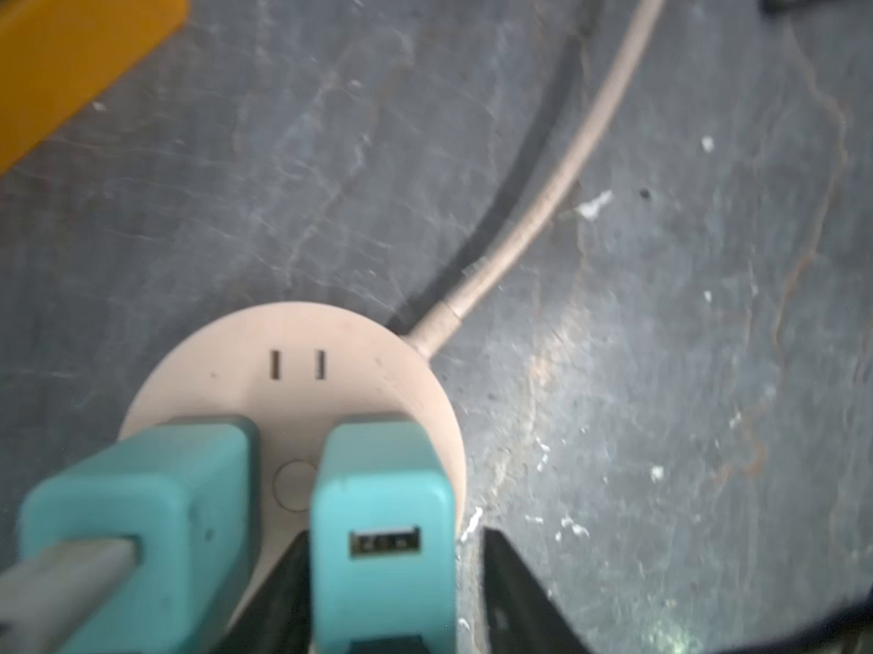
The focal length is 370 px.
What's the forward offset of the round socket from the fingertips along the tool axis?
1.2 in
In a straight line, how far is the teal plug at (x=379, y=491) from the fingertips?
1.5 in
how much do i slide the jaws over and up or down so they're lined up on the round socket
Left: 1.1 in, then up: 1.6 in
